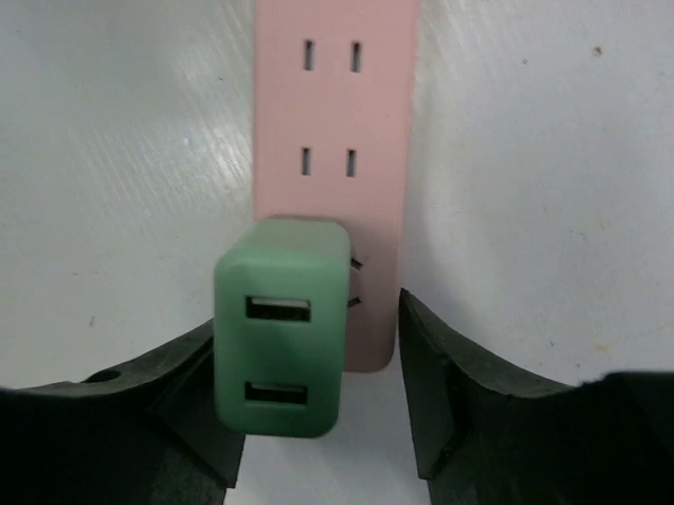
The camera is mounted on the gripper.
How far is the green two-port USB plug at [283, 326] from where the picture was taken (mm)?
79 millimeters
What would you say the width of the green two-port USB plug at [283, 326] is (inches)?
1.0 inches
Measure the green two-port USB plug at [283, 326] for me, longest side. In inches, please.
2.0 inches
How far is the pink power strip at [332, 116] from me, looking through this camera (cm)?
11.3 centimeters
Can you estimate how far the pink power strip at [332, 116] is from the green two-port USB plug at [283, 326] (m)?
0.062 meters
